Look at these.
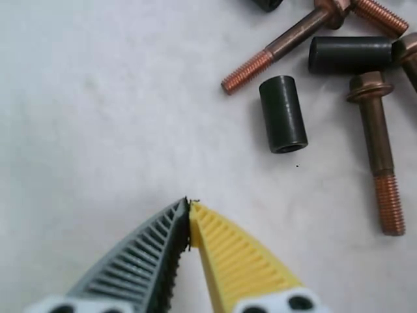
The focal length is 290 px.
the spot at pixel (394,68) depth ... 15.1cm
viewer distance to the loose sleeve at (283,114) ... 14.0cm
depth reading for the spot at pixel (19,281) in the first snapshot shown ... 15.6cm
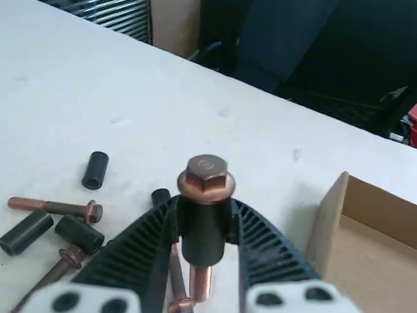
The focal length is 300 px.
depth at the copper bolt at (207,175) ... 10.1cm
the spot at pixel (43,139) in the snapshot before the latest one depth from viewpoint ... 17.5cm
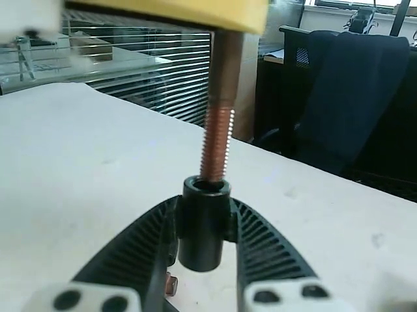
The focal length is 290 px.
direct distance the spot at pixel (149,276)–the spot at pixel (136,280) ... 0.4cm
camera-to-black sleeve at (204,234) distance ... 11.9cm
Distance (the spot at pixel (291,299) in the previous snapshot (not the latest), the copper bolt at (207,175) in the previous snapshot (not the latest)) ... 4.5cm
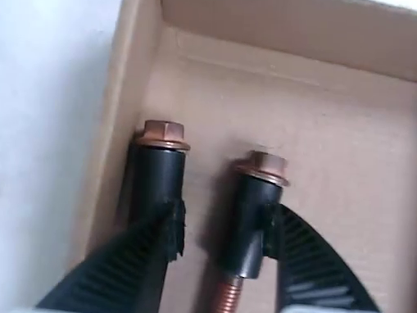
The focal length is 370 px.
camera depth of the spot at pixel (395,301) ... 15.3cm
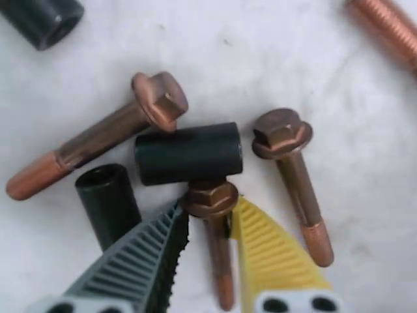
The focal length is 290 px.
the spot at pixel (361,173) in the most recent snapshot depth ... 11.9cm
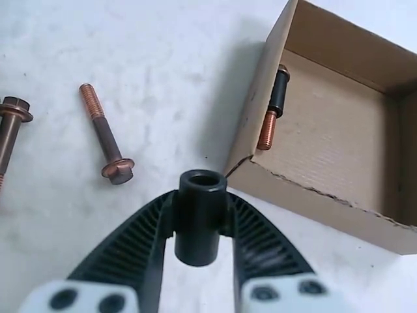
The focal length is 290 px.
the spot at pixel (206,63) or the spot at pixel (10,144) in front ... the spot at pixel (10,144)
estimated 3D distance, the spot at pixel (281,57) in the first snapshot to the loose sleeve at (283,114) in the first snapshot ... 3.6cm
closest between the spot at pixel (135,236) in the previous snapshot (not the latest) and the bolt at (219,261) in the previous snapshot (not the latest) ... the spot at pixel (135,236) in the previous snapshot (not the latest)
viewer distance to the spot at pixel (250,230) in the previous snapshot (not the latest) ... 10.3cm
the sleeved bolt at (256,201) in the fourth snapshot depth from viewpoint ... 13.1cm
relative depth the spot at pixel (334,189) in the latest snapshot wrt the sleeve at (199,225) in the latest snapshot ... 11.7cm
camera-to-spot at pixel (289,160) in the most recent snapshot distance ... 23.4cm
